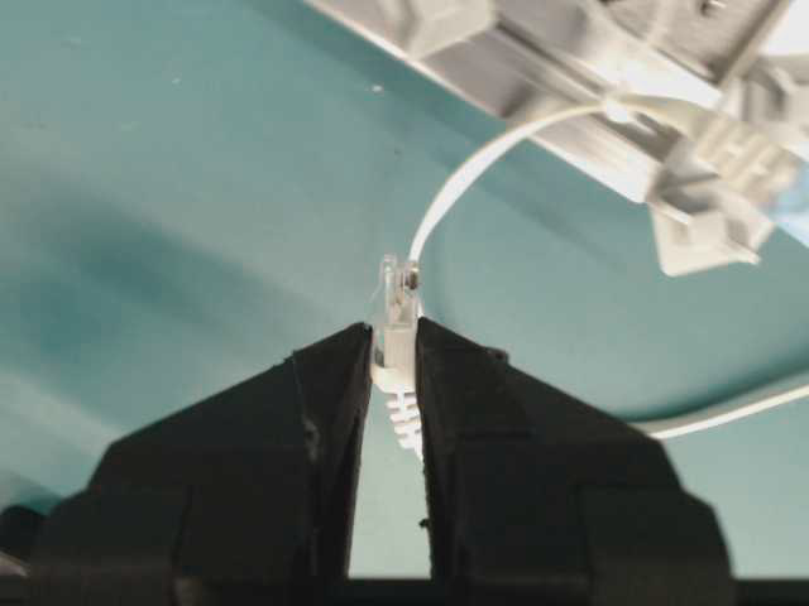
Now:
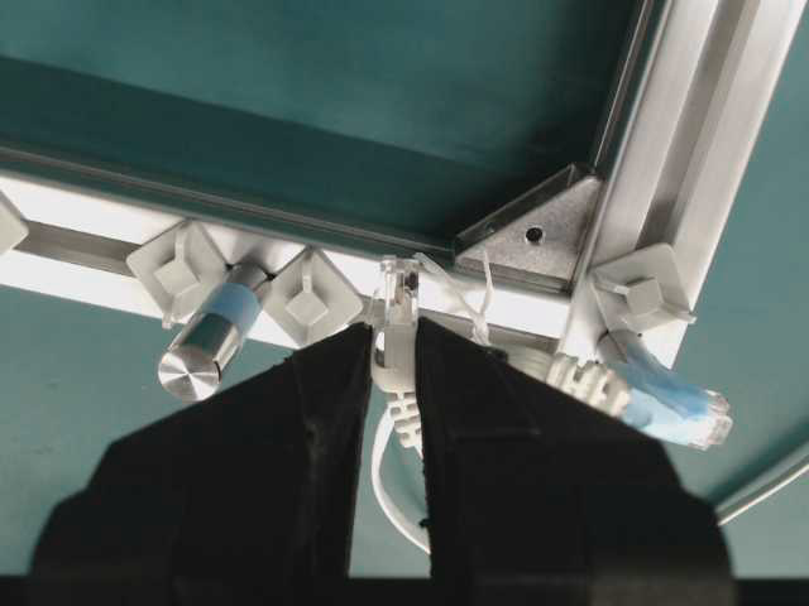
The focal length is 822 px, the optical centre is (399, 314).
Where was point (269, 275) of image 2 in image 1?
out of view
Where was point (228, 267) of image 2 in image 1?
out of view
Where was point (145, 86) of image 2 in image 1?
out of view
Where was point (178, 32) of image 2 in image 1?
out of view
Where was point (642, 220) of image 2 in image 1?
out of view
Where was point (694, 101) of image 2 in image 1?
out of view
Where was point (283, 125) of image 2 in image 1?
out of view
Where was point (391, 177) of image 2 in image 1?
out of view
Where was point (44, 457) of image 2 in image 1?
[50, 139]
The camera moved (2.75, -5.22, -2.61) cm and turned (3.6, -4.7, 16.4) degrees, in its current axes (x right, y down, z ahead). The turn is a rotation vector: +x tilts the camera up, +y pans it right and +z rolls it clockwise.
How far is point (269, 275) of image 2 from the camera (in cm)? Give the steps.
In image 1: out of view, so can't triangulate
Depth by eye ≈ 20.0 cm
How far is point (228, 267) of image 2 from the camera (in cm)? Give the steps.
In image 1: out of view, so can't triangulate
Depth by eye ≈ 20.0 cm
